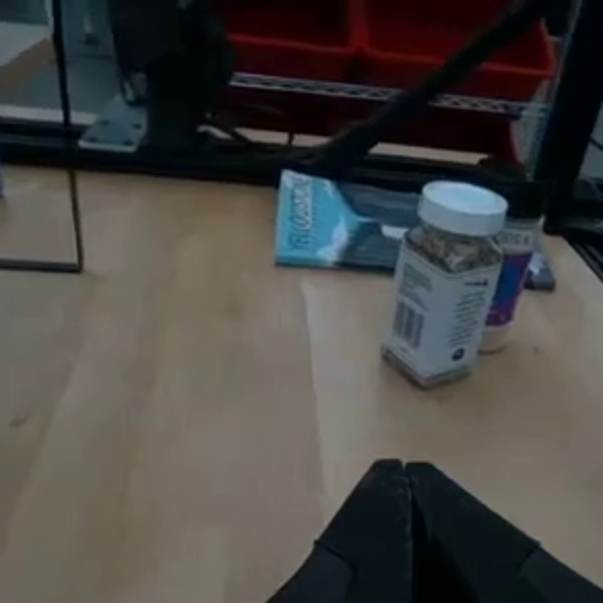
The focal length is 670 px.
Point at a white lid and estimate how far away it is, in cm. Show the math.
Position in the image: (461, 207)
Edge pixels: (422, 199), (505, 219)
Apparent span = √((505 − 422)² + (219 − 199)²) = 85 px
Real span ≈ 4.3 cm
Depth = focal length × real span ÷ apparent span = 670 × 4.3 ÷ 85 = 33.9 cm
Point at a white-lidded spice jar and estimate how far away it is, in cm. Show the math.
Position in the image: (449, 267)
Edge pixels: (419, 383), (468, 185)
Apparent span = √((468 − 419)² + (383 − 185)²) = 204 px
Real span ≈ 11.1 cm
Depth = focal length × real span ÷ apparent span = 670 × 11.1 ÷ 204 = 36.5 cm
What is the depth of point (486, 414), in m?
0.375
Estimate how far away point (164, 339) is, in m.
0.391
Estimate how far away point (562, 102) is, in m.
0.608
